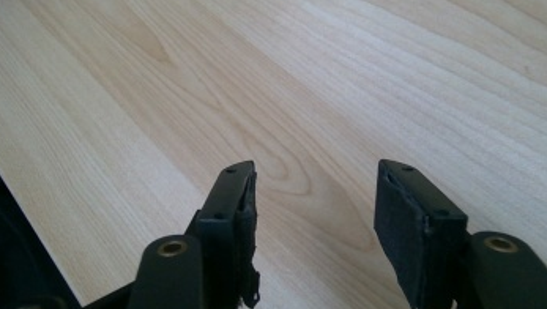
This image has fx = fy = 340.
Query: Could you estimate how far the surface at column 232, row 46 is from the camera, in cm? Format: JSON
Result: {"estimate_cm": 19.6}
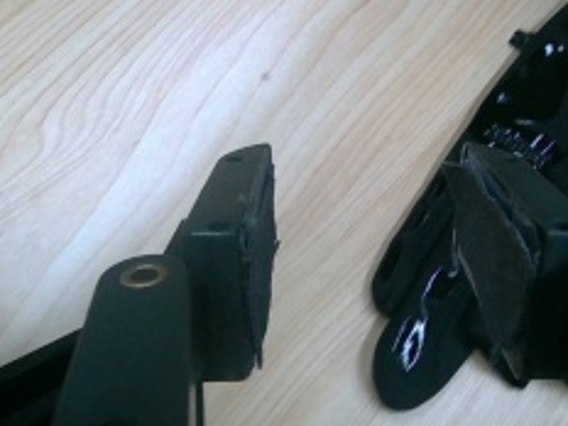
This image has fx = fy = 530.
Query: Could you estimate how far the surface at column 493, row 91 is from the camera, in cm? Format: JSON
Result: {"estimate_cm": 23.0}
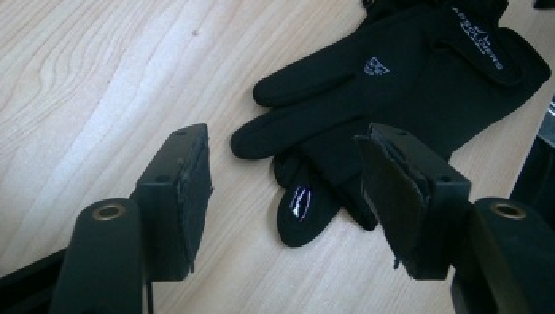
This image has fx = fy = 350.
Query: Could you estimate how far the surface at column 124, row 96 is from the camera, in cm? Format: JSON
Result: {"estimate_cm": 20.0}
